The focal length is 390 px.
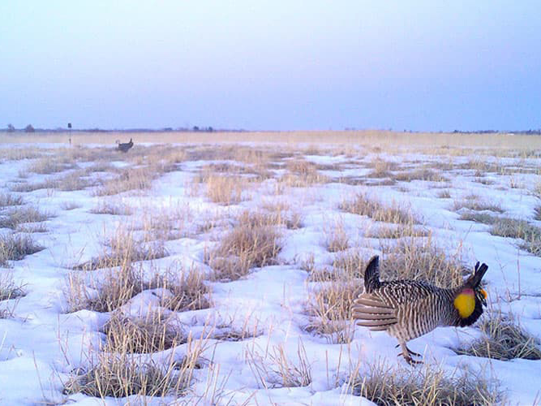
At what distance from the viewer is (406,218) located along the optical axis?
6348mm

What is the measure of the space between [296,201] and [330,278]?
4140mm

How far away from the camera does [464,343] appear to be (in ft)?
9.96

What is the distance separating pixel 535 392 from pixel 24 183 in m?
11.5

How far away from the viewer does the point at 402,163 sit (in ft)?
48.7

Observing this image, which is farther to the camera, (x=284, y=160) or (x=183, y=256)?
(x=284, y=160)

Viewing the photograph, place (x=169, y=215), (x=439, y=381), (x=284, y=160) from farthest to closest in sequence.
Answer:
(x=284, y=160) > (x=169, y=215) > (x=439, y=381)

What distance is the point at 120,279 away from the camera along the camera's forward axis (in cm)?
365

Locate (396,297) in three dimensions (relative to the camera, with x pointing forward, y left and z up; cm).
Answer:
(264, -84, -63)

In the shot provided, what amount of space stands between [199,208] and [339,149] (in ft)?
52.8

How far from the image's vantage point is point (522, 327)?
3152 mm

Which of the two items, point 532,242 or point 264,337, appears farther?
point 532,242

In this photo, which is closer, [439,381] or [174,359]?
[439,381]

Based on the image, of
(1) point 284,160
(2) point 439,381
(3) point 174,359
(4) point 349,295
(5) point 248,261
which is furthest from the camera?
(1) point 284,160

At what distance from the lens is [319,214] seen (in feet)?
23.2

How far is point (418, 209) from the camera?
23.6 feet

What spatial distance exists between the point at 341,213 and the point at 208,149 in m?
16.1

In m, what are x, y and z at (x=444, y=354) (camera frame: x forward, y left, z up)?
(2.88, -1.26, -1.09)

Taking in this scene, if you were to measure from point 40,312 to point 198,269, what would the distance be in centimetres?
142

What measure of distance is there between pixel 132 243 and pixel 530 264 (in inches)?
187

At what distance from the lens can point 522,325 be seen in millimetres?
3202

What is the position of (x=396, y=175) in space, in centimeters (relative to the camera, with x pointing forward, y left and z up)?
(1158, -366, 79)

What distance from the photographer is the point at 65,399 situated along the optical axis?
2126 mm
